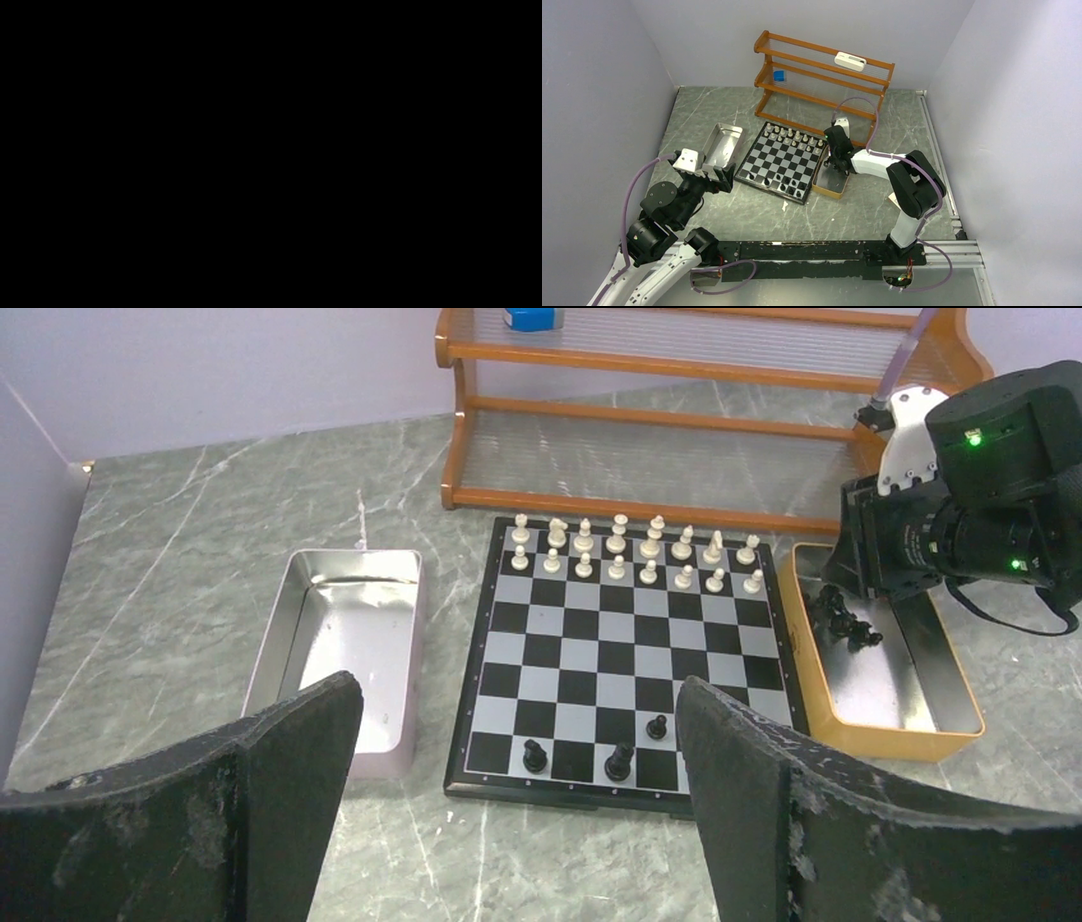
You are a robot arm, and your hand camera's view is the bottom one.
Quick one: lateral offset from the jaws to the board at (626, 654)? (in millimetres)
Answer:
Around 78 millimetres to the right.
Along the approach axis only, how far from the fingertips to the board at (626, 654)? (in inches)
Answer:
7.6 inches.
